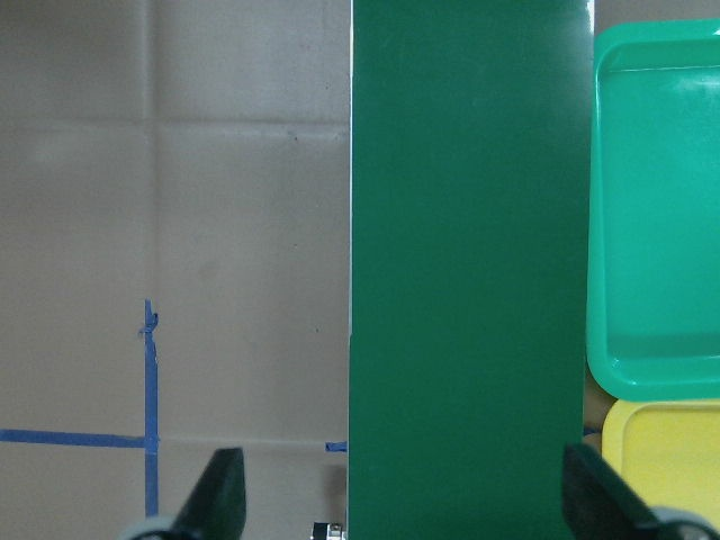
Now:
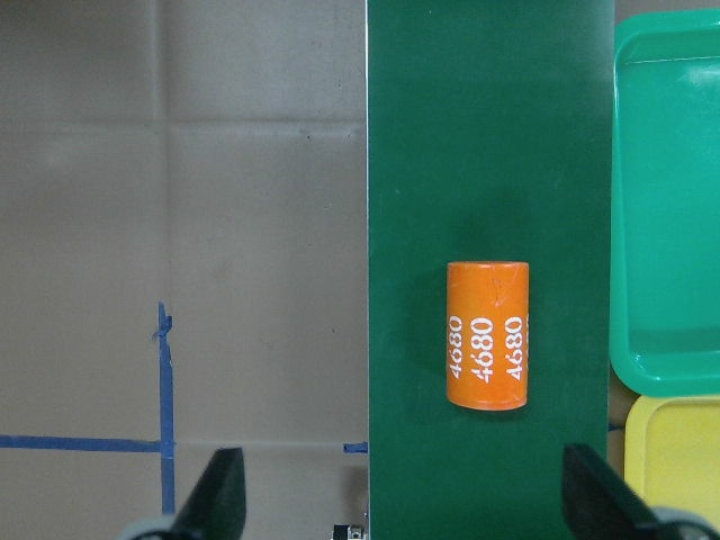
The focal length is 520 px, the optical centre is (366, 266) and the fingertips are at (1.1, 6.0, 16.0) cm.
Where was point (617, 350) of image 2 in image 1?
[594, 353]
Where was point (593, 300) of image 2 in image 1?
[570, 305]
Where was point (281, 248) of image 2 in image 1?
[267, 247]
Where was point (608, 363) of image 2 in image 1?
[584, 369]
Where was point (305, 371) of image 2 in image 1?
[288, 370]
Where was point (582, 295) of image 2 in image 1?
[559, 300]
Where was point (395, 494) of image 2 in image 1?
[373, 493]
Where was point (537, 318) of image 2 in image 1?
[515, 323]
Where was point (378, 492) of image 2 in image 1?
[356, 490]
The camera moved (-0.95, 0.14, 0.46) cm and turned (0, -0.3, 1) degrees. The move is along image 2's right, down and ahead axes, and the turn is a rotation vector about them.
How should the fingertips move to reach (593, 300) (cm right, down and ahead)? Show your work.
In image 1: (570, 305)
Lens distortion: small
With the camera's turn undone = (570, 305) rotated by (0, 0.3, -1) degrees = (574, 301)
Parallax in x = 574 − 593 = -19 px
Pixels from centre = 574 − 366 = 208 px
Depth = (focal length × move right − pixels from centre × move ahead) ÷ parallax = (520 × (-0.95) − 208 × 0.46) ÷ (-19) = (-494 − 95.68) ÷ (-19) = -589.68 ÷ (-19) = 31.0 cm
Right of the camera = (x − centre x) × depth ÷ focal length = (593 − 366) × 31.0 ÷ 520 = 13.5 cm
Down from the camera = (y − centre y) × depth ÷ focal length = (300 − 266) × 31.0 ÷ 520 = 2.0 cm
From the fingertips = (right, down, depth) − fingertips = (13.5, 2.0, 31.0) − (1.1, 6.0, 16.0) = (12.4, -4.0, 15.0) cm
Between the fingers? no
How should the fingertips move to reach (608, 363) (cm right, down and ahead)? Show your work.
In image 1: (584, 369)
Lens distortion: small
With the camera's turn undone = (584, 369) rotated by (0, 0.3, -1) degrees = (589, 365)
Parallax in x = 589 − 608 = -19 px
Pixels from centre = 589 − 366 = 223 px
Depth = (focal length × move right − pixels from centre × move ahead) ÷ parallax = (520 × (-0.95) − 223 × 0.46) ÷ (-19) = (-494 − 102.58) ÷ (-19) = -596.58 ÷ (-19) = 31.4 cm
Right of the camera = (x − centre x) × depth ÷ focal length = (608 − 366) × 31.4 ÷ 520 = 14.6 cm
Down from the camera = (y − centre y) × depth ÷ focal length = (363 − 266) × 31.4 ÷ 520 = 5.9 cm
From the fingertips = (right, down, depth) − fingertips = (14.6, 5.9, 31.4) − (1.1, 6.0, 16.0) = (13.5, -0.1, 15.4) cm
Between the fingers? no
